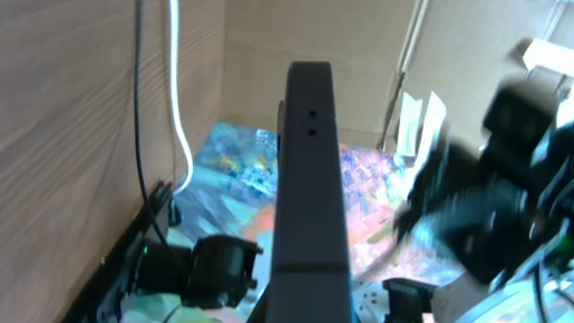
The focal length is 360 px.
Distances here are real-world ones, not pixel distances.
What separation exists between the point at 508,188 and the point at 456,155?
4.4cm

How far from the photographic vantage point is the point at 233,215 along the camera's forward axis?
114.1 cm

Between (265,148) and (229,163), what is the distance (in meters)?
0.118

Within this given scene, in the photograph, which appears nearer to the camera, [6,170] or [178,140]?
[6,170]

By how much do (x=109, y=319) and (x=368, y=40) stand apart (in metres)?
0.744

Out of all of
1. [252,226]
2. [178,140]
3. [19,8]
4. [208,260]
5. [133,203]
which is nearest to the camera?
[19,8]

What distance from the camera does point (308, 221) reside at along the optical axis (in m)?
0.076

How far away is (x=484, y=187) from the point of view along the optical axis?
9.48 inches

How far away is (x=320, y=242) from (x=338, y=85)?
34.12 inches

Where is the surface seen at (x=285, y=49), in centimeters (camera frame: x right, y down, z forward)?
(-0.1, -26.7, 87.3)

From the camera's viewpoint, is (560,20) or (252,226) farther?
(252,226)

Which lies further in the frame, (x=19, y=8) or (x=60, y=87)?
(x=60, y=87)

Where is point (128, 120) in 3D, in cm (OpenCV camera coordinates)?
(-18.8, -4.8, 44.6)

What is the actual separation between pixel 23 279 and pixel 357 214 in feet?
3.039

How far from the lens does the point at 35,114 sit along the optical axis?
287mm

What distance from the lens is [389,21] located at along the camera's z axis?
823 mm

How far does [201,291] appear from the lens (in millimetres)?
416

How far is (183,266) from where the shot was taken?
441 mm

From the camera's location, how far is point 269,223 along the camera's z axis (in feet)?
3.765

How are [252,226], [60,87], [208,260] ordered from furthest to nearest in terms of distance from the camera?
1. [252,226]
2. [208,260]
3. [60,87]

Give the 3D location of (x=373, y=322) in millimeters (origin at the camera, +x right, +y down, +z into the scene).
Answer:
(112, 207, 452)

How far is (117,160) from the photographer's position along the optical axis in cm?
43.3

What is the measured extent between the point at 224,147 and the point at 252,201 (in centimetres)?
19.3
